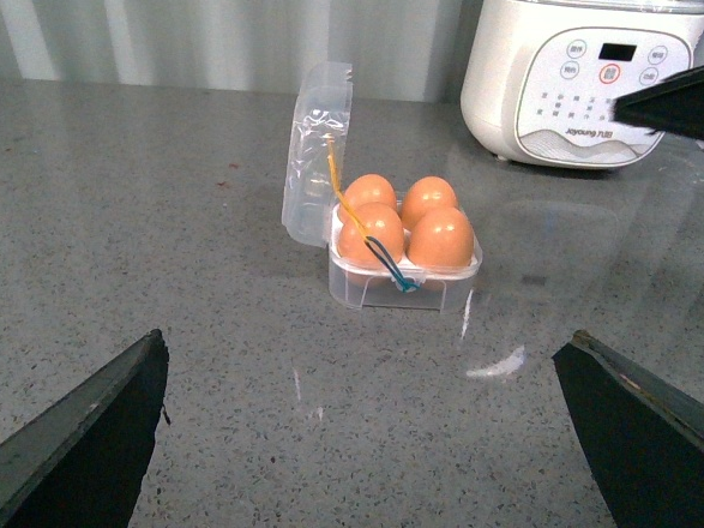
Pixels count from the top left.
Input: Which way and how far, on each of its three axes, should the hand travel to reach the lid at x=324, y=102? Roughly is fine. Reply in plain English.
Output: Move 6 mm left, 7 mm up and 188 mm forward.
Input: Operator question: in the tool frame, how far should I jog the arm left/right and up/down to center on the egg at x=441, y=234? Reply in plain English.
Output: The sideways and vertical offset from the gripper's axis to the egg at x=441, y=234 is 69 mm right and 74 mm down.
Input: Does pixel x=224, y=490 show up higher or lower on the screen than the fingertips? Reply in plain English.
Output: Pixel x=224, y=490 is lower in the photo.
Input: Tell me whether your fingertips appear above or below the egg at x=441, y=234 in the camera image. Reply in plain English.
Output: In the camera image, the fingertips are below the egg at x=441, y=234.
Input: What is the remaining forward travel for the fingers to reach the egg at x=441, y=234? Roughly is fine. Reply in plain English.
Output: 187 mm forward.
